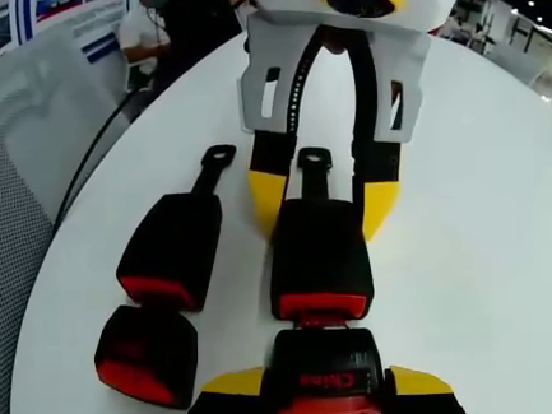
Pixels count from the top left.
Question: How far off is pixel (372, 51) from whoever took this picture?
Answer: 11.4 centimetres.

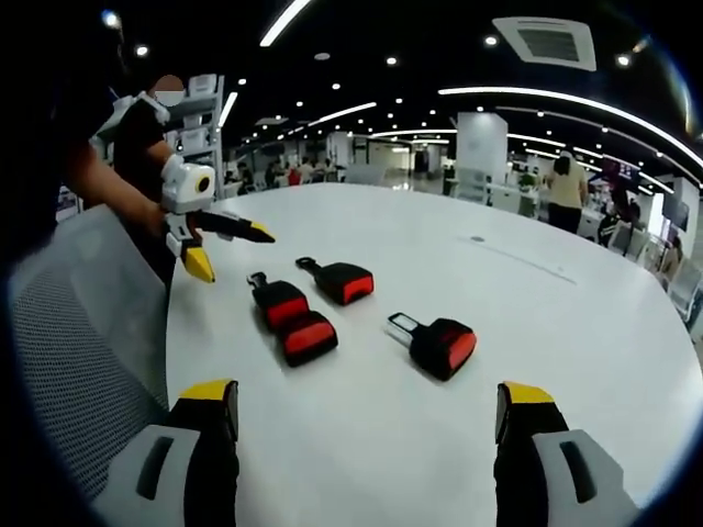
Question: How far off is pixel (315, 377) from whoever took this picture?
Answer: 18.7 centimetres.

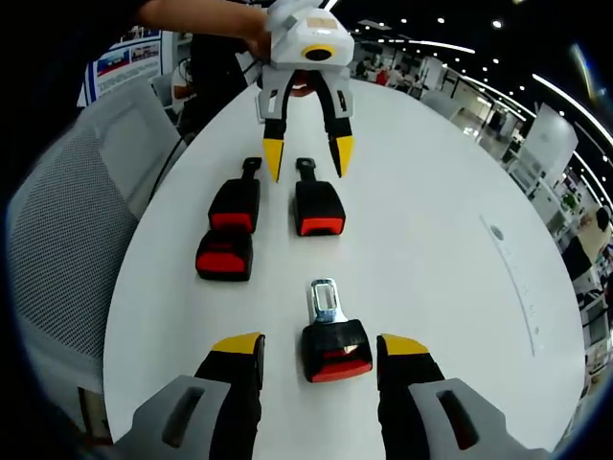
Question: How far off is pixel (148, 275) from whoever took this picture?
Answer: 16.6 centimetres.

